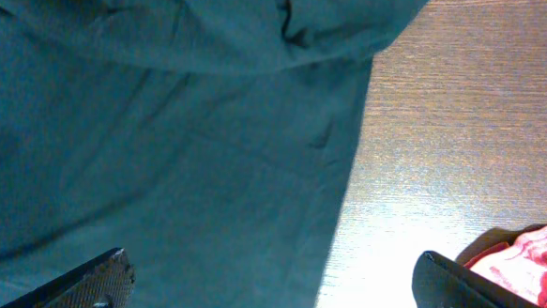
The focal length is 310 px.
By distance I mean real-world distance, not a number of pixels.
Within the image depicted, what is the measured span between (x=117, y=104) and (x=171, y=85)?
0.187 ft

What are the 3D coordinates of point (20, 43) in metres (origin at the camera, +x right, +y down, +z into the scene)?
(-0.247, -0.108, 0.293)

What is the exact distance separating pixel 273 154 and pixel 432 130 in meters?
0.147

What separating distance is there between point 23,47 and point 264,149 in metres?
0.256

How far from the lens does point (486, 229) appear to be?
0.284m

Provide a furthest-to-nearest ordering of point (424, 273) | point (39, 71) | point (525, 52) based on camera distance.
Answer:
point (39, 71)
point (525, 52)
point (424, 273)

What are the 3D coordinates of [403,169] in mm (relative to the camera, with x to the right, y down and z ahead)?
(121, 14, 283)

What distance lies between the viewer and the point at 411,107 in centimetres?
27.6

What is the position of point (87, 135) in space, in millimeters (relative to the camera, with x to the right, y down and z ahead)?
(-184, -18, 300)

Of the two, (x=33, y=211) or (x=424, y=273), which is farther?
(x=33, y=211)

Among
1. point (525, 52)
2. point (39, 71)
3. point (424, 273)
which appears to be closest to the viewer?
point (424, 273)

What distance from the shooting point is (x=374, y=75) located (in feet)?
0.904

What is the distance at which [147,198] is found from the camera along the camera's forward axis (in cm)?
30.3

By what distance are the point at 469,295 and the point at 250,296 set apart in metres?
0.271

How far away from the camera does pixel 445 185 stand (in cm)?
28.2

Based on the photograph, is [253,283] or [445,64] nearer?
[445,64]

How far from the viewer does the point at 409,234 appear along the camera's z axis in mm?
289

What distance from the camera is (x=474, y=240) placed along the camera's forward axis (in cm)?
28.5

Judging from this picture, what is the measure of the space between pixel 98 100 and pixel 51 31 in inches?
3.00

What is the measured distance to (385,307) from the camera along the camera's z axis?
0.977 ft

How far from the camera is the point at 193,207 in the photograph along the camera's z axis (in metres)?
0.301

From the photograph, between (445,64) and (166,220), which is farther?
(166,220)

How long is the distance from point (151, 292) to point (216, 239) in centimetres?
9.0
